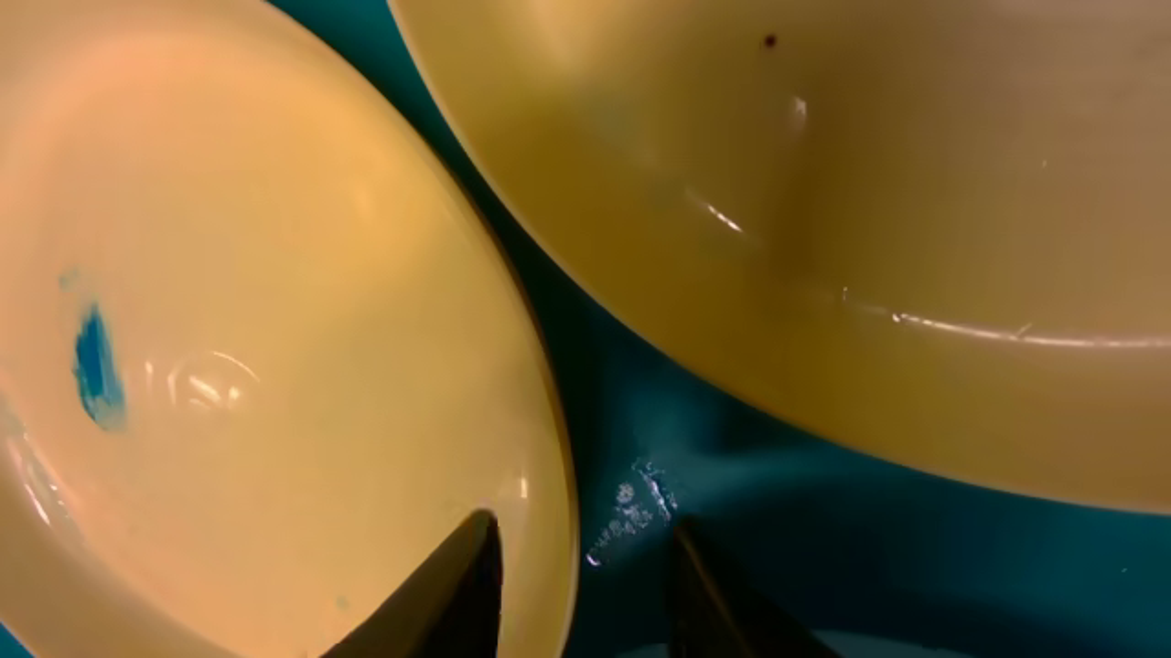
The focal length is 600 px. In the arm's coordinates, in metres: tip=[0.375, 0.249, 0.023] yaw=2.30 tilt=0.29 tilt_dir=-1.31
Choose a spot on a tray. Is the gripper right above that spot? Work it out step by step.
Tray: at (732, 476)
Going straight down, the gripper lands at: (609, 472)
Gap right in the image ≈ 0.023 m
Gap up in the image ≈ 0.003 m
Image right, in the arm's axes = (cos(yaw), sin(yaw)) = (cos(2.30), sin(2.30)) = (-0.666, 0.746)
Image up, in the arm's axes = (-sin(yaw), cos(yaw)) = (-0.746, -0.666)
Move = gap right · image right + gap up · image up = 0.023 · (-0.666, 0.746) + 0.003 · (-0.746, -0.666) = (-0.018, 0.015) m
Target = tip + move = (0.375, 0.249) + (-0.018, 0.015) = (0.357, 0.264) m
Distance to move = √((-0.018)² + 0.015²) = 0.023 m
Lined up (within 0.02 m)? 0.023 ≥ 0.02, so no
